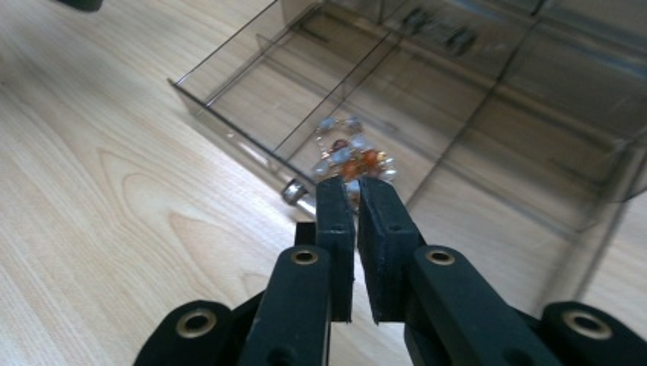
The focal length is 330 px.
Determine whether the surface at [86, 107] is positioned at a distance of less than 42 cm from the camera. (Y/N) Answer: Y
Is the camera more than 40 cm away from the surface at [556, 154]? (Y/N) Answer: N
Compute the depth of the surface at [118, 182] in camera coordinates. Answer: approximately 19.6 cm
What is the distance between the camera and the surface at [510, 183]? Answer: approximately 17.8 cm
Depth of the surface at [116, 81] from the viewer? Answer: approximately 23.6 cm
